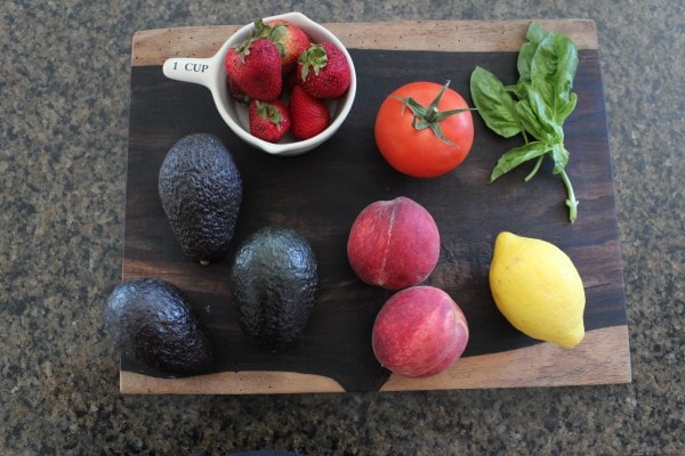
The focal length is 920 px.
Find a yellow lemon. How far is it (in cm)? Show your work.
Pixel: (538, 288)
Edges: (499, 234), (577, 343)
Apparent size = sqrt((577 - 499)**2 + (343 - 234)**2) = 134 px
Physical size ~ 9.8 cm
Distance = focal length * physical size / apparent size = 920 * 9.8 / 134 = 67.3 cm
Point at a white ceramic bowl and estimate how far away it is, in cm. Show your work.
Pixel: (238, 111)
Edges: (162, 70), (352, 104)
Apparent size = sqrt((352 - 162)**2 + (104 - 70)**2) = 193 px
Physical size ~ 14.4 cm
Distance = focal length * physical size / apparent size = 920 * 14.4 / 193 = 68.6 cm
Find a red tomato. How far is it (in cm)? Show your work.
Pixel: (425, 139)
Edges: (376, 121), (473, 139)
Apparent size = sqrt((473 - 376)**2 + (139 - 121)**2) = 99 px
Physical size ~ 7.3 cm
Distance = focal length * physical size / apparent size = 920 * 7.3 / 99 = 67.8 cm
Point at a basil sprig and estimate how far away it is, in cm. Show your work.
Pixel: (532, 105)
Edges: (532, 23), (571, 221)
Apparent size = sqrt((571 - 532)**2 + (221 - 23)**2) = 202 px
Physical size ~ 16.0 cm
Distance = focal length * physical size / apparent size = 920 * 16.0 / 202 = 72.9 cm
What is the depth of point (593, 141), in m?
0.741
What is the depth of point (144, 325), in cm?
65.0
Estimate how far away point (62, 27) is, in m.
0.889
